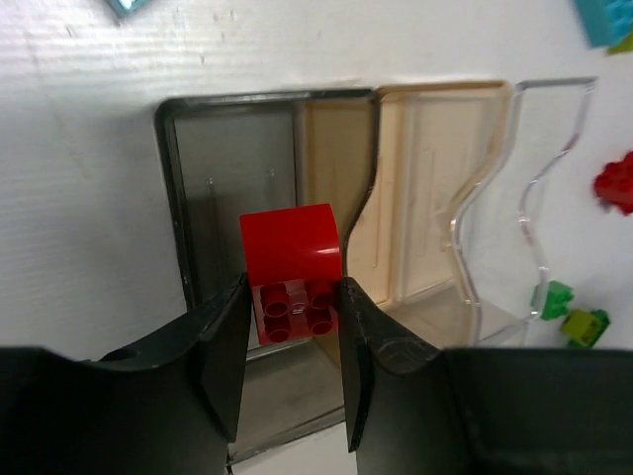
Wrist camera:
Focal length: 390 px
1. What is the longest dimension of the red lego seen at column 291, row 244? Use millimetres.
50 mm
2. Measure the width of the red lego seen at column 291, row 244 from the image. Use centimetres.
3.3 cm
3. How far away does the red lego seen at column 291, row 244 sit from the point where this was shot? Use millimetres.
134 mm
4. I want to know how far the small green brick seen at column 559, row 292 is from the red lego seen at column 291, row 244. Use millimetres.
356 mm
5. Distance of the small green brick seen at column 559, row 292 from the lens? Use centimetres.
38.0 cm
